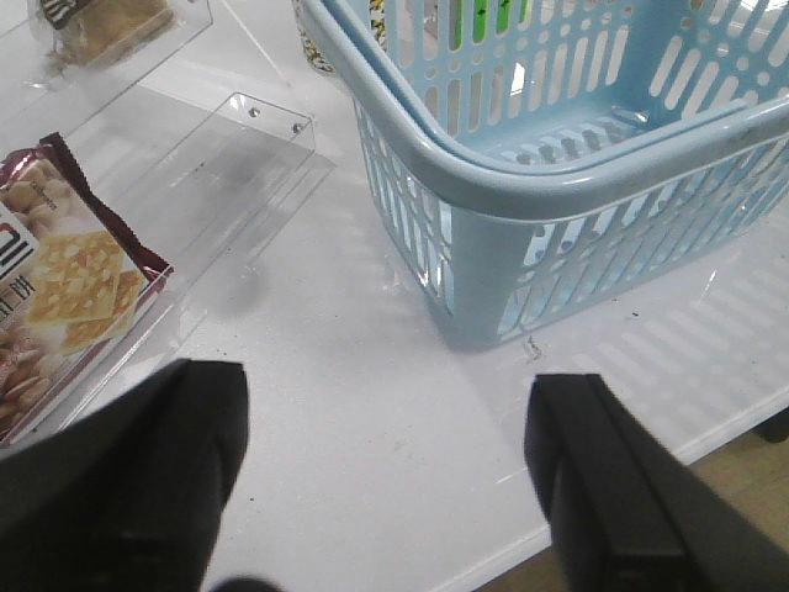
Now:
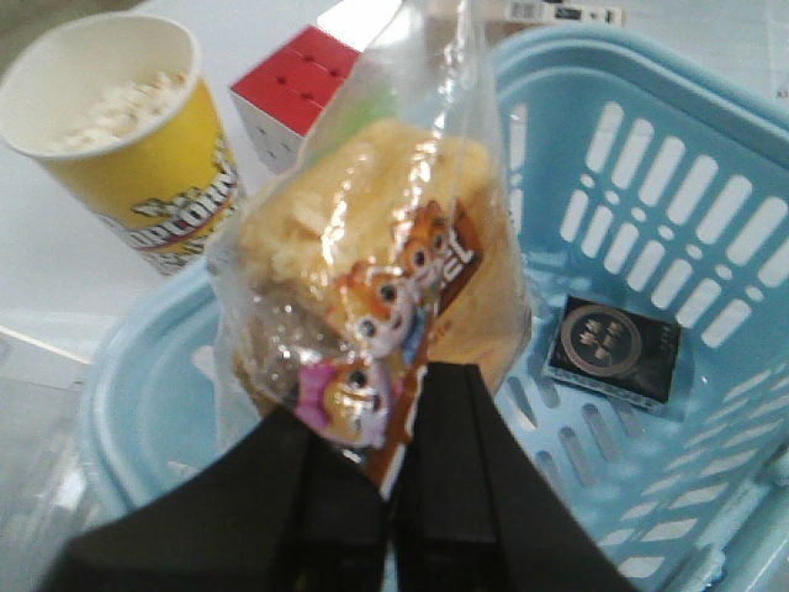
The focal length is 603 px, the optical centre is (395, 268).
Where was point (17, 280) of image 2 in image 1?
[195, 45]
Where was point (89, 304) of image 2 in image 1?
[247, 70]
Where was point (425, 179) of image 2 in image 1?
out of view
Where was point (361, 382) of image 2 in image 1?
out of view
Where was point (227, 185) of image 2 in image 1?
out of view
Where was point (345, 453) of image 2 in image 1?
out of view
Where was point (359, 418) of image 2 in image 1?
out of view
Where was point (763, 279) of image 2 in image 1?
out of view
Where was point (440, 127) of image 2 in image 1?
out of view
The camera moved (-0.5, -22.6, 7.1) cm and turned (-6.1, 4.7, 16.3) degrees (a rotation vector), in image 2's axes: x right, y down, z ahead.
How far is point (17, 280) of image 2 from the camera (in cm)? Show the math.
Match in image 1: (195, 45)
Lens distortion: small
Without the rotation = (195, 45) rotated by (6.1, -4.7, -16.3) degrees = (60, 39)
Parallax in y = 39 − 280 = -241 px
Pixels from centre = 39 − 268 = -229 px
Depth = (focal length × move down − pixels from centre × move ahead) / parallax = (603 × (-22.6) − (-229) × 7.1) / (-241) = (-13627.8 − (-1625.9)) / (-241) = -12001.9 / (-241) = 49.8 cm
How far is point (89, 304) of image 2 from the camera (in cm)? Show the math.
Match in image 1: (247, 70)
Lens distortion: small
Without the rotation = (247, 70) rotated by (6.1, -4.7, -16.3) degrees = (124, 51)
Parallax in y = 51 − 304 = -253 px
Pixels from centre = 51 − 268 = -217 px
Depth = (focal length × move down − pixels from centre × move ahead) / parallax = (603 × (-22.6) − (-217) × 7.1) / (-253) = (-13627.8 − (-1540.7)) / (-253) = -12087.1 / (-253) = 47.8 cm
